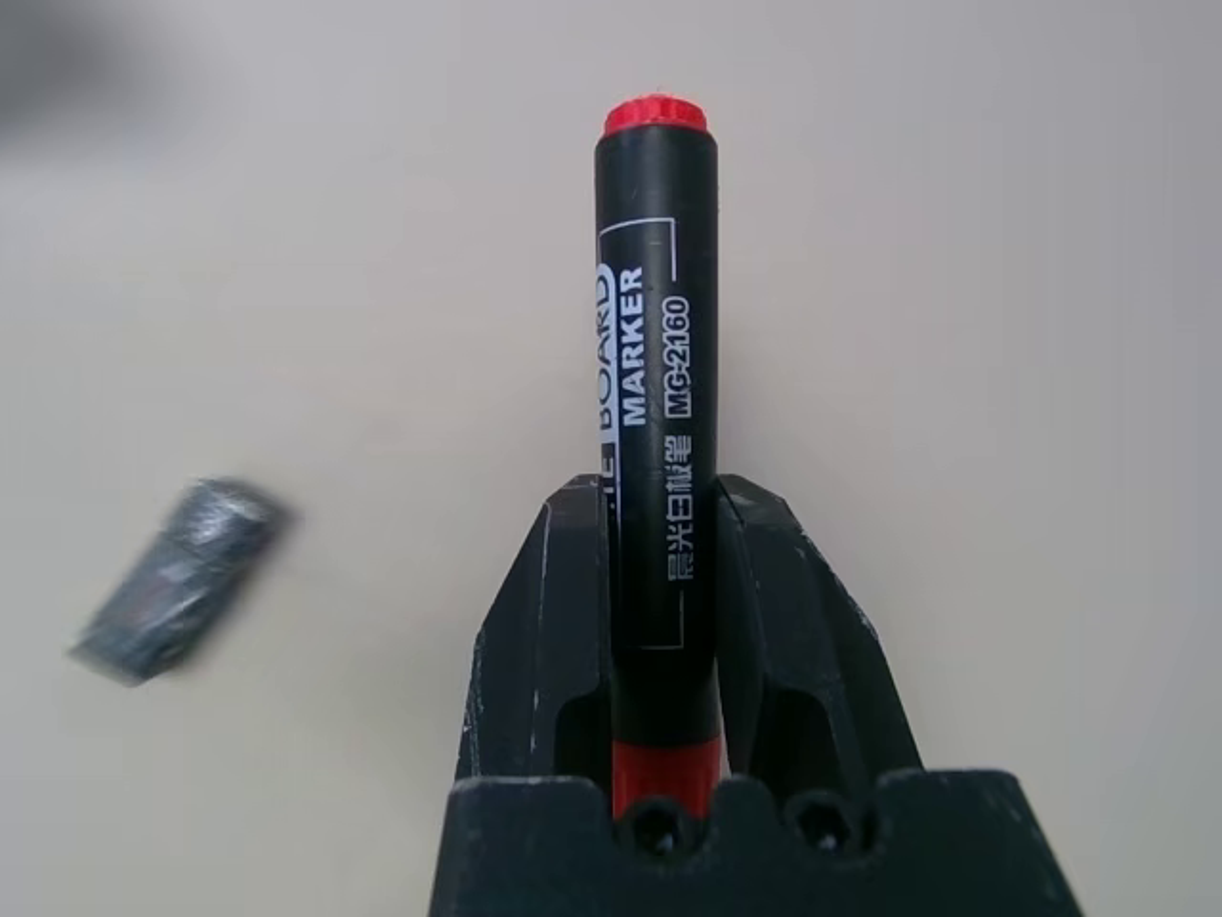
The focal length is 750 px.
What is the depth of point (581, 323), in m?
0.20
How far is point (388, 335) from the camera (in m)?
0.19
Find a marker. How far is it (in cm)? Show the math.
Pixel: (655, 153)
Edges: (602, 456), (715, 456)
Span in pixels = 715 - 602 = 113 px
Real span ≈ 1.7 cm
Distance = focal length · real span / span in pixels = 750 · 1.7 / 113 = 11.3 cm
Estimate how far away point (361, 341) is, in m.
0.19
